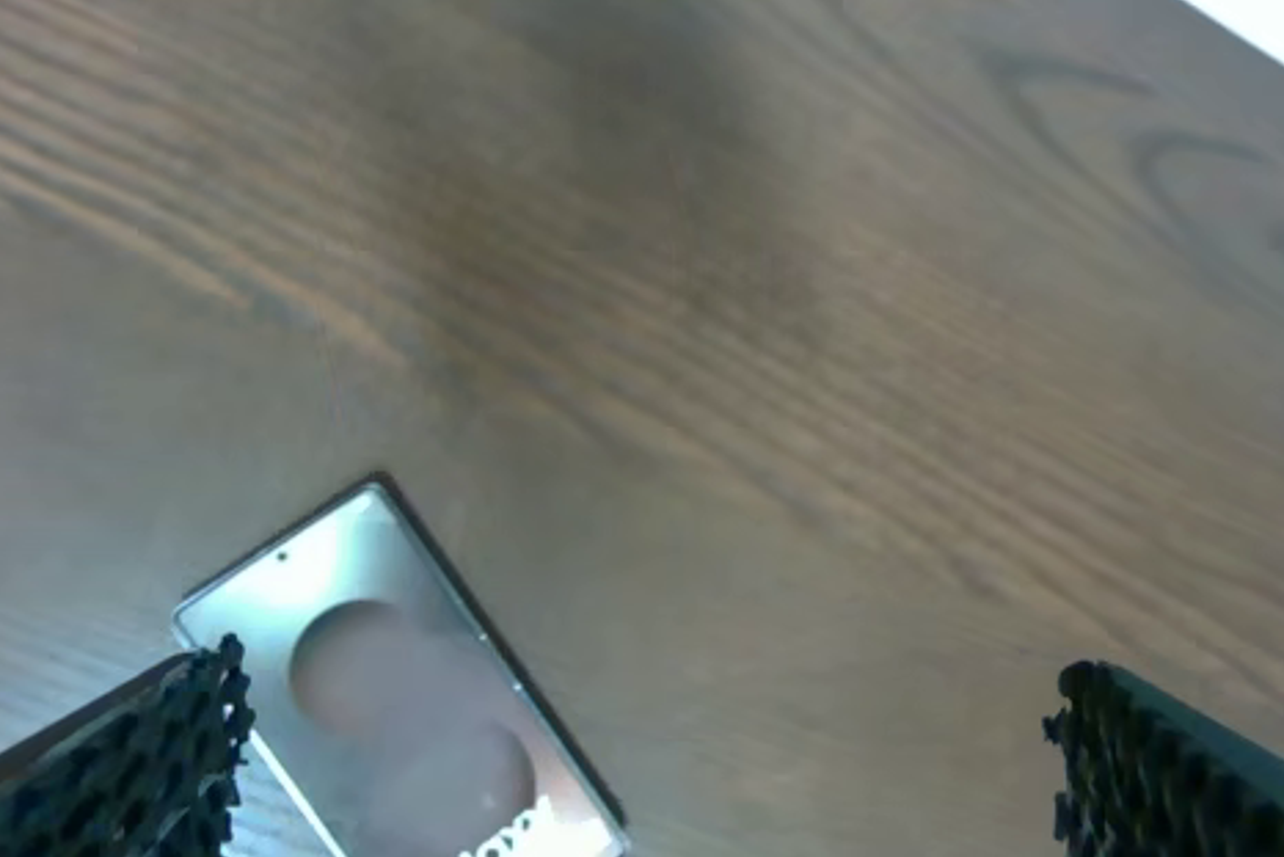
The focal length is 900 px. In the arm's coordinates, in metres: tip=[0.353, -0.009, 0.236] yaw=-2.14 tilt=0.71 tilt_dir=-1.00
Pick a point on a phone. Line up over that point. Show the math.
Phone: pixel (425, 761)
Going straight down, the gripper lands at: (440, 602)
Error right in the image ≈ -0.002 m
Error up in the image ≈ -0.053 m
Image right, in the arm's axes = (cos(yaw), sin(yaw)) = (cos(-2.14), sin(-2.14)) = (-0.539, -0.842)
Image up, in the arm's axes = (-sin(yaw), cos(yaw)) = (0.842, -0.539)
Move = error right × image right + error up × image up = -0.002 × (-0.539, -0.842) + (-0.053) × (0.842, -0.539) = (-0.044, 0.030) m
Target = tip + move = (0.353, -0.009) + (-0.044, 0.030) = (0.309, 0.021) m
Distance to move = √((-0.044)² + 0.030²) = 0.053 m
Lined up already (within 0.02 m)? 0.053 ≥ 0.02, so no
